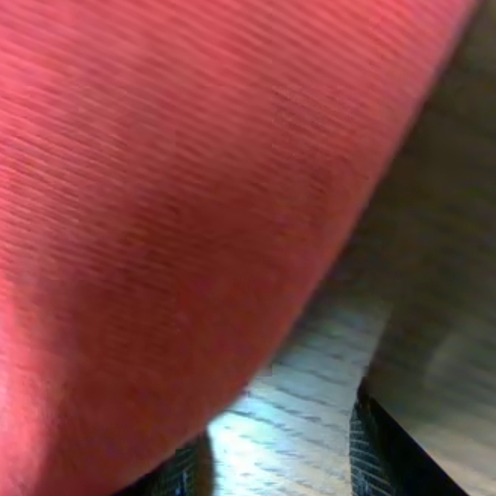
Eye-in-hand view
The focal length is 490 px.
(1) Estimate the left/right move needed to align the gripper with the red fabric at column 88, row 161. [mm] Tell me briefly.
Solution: Approximately 28 mm to the left.
